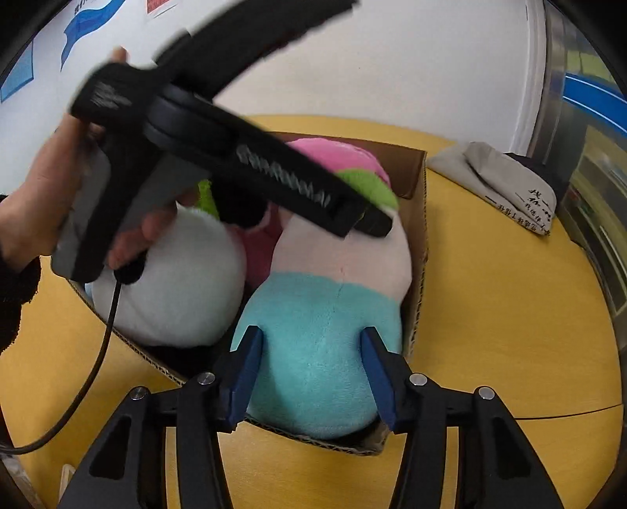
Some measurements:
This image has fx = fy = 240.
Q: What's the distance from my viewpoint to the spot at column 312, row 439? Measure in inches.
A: Approx. 3.8in.
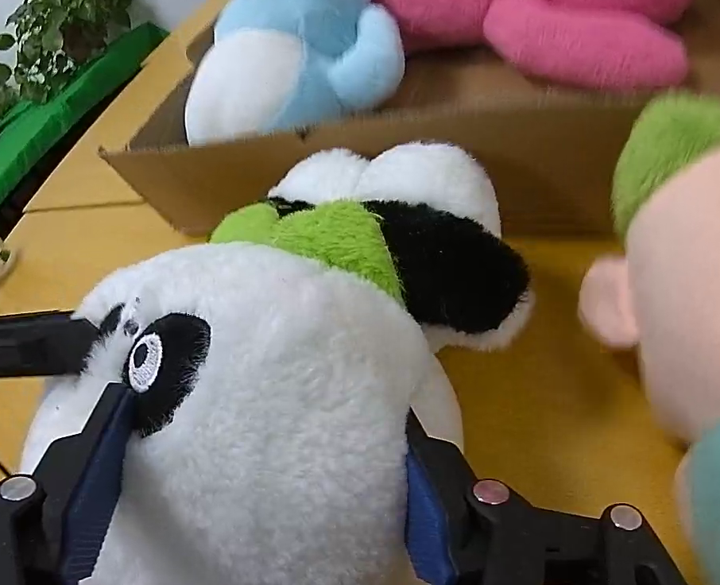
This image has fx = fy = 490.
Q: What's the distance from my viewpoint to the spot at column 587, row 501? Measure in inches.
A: Approx. 6.5in.
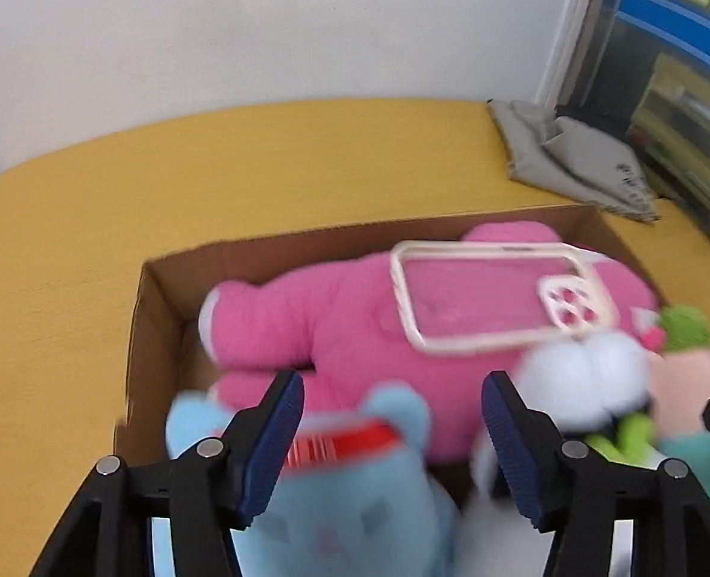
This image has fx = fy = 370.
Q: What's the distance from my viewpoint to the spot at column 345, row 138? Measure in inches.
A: Approx. 21.0in.
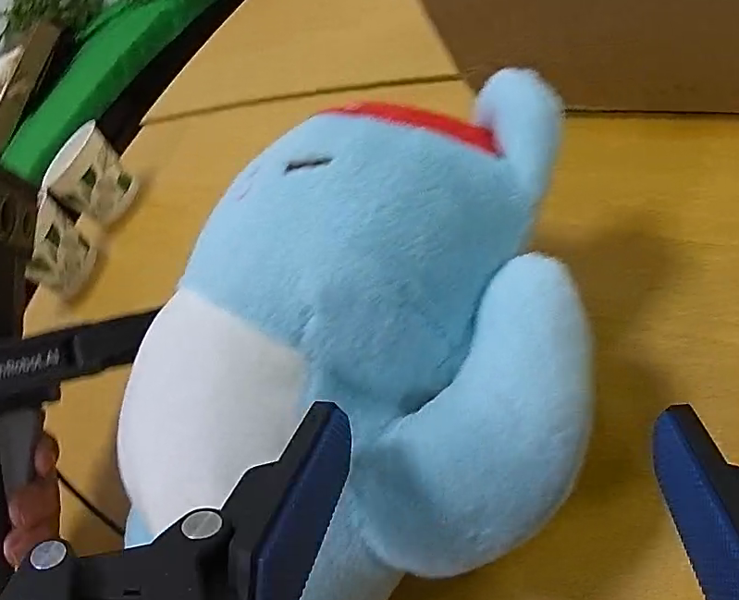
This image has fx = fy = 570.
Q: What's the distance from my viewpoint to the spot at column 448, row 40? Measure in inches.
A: Approx. 9.4in.
